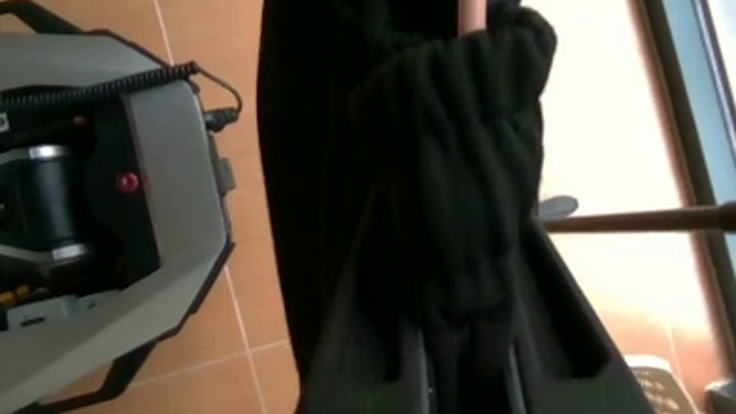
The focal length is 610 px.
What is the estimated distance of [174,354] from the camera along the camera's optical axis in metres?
1.192

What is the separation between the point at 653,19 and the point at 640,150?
0.843ft

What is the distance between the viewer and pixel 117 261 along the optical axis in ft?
3.168

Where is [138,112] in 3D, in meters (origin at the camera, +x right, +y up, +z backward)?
(-0.339, 0.139, -0.918)

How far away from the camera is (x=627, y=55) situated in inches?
45.79

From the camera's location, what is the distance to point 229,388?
119.9 centimetres

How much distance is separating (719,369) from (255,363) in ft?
3.197

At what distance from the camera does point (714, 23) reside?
1.155 metres

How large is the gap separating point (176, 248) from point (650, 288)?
922 mm

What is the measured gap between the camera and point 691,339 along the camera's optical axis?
4.026 feet

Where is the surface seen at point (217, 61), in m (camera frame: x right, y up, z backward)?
(-0.287, 0.278, -1.184)

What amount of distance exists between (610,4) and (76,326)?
1093 mm

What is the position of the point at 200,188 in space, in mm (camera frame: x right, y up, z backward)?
(-250, 27, -928)

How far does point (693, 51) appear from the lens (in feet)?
3.781

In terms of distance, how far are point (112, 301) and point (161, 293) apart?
69 millimetres

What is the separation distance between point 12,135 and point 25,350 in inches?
12.40

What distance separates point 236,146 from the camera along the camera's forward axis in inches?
47.66

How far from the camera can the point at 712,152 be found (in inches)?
45.90
